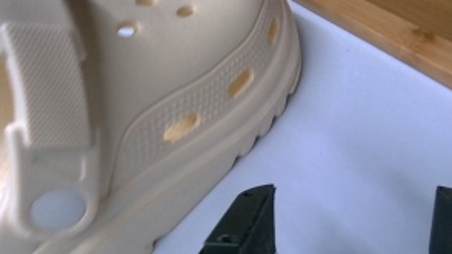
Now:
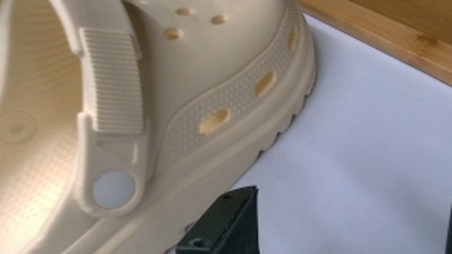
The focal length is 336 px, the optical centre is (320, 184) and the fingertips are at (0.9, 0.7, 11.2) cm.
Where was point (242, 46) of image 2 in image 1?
[212, 42]
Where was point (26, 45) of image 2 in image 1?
out of view
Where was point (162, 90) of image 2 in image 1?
[115, 94]
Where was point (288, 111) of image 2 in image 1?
[268, 112]
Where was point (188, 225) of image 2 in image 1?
[157, 238]
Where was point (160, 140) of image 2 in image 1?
[116, 152]
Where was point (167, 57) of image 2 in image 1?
[121, 56]
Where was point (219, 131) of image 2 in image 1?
[187, 138]
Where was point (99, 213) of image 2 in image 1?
[42, 235]
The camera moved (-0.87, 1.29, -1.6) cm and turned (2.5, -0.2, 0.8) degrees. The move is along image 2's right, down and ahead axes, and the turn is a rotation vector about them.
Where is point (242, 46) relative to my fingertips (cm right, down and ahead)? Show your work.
In image 1: (212, 42)
Lens distortion: small
Corrected for the turn = (212, 42) rotated by (-2.5, 0.2, -0.8) degrees = (213, 61)
Parallax in x = 213 - 242 = -29 px
Pixels from centre = 213 - 320 = -107 px
Depth = (focal length * move right - pixels from centre * move ahead) / parallax = (336 * (-0.87) - (-107) * (-1.6)) / (-29) = (-292.32 - 171.2) / (-29) = -463.52 / (-29) = 16.0 cm
Right of the camera = (x - centre x) * depth / focal length = (242 - 320) * 16.0 / 336 = -3.7 cm
Down from the camera = (y - centre y) * depth / focal length = (46 - 184) * 16.0 / 336 = -6.6 cm
From the fingertips = (right, down, depth) - fingertips = (-3.7, -6.6, 16.0) - (0.9, 0.7, 11.2) = (-4.6, -7.3, 4.8) cm
Between the fingers? no
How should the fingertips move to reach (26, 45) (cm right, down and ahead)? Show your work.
In image 1: out of view, so can't triangulate
Estimated depth ~ 14.9 cm
Right of the camera ~ -13.2 cm
Down from the camera ~ -6.2 cm
From the fingertips = (right, down, depth) - fingertips = (-13.2, -6.2, 14.9) - (0.9, 0.7, 11.2) = (-14.1, -6.9, 3.7) cm
Between the fingers? no
